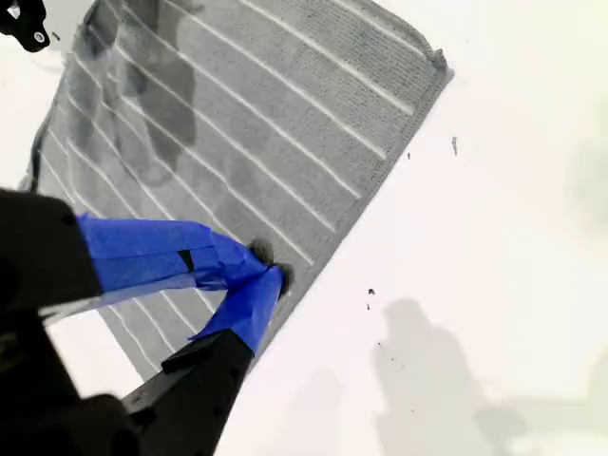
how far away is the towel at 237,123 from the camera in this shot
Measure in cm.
It's about 27.4 centimetres away.
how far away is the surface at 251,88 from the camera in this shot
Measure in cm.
It's about 27.0 centimetres away.
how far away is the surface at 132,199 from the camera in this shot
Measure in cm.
It's about 32.9 centimetres away.
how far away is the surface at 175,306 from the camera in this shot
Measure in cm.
It's about 30.9 centimetres away.
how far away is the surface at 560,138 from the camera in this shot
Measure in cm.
It's about 18.3 centimetres away.
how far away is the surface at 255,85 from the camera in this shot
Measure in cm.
It's about 26.9 centimetres away.
